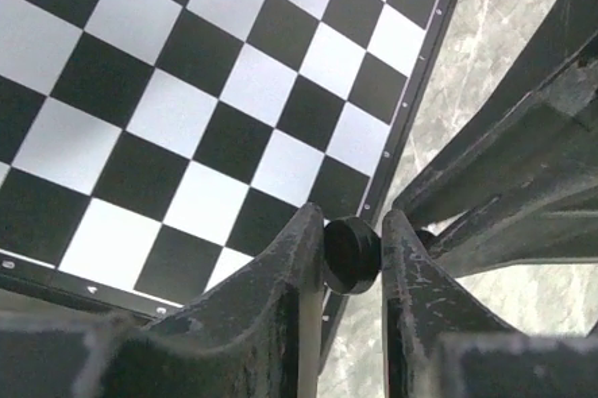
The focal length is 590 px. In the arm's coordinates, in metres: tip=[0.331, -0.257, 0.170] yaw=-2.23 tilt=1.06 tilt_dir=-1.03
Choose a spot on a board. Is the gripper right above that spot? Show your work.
Board: at (173, 57)
Spot straight below the gripper: (195, 199)
Gap right in the picture ≈ -0.012 m
Gap up in the picture ≈ 0.065 m
Picture right, in the arm's axes = (cos(yaw), sin(yaw)) = (cos(-2.23), sin(-2.23)) = (-0.612, -0.790)
Picture up, in the arm's axes = (-sin(yaw), cos(yaw)) = (0.790, -0.612)
Move = gap right × picture right + gap up × picture up = -0.012 × (-0.612, -0.790) + 0.065 × (0.790, -0.612) = (0.059, -0.030) m
New position = tip + move = (0.331, -0.257) + (0.059, -0.030) = (0.390, -0.287) m
Distance to move = √(0.059² + (-0.030)²) = 0.066 m
Lined up (within 0.02 m)? 0.066 ≥ 0.02, so no
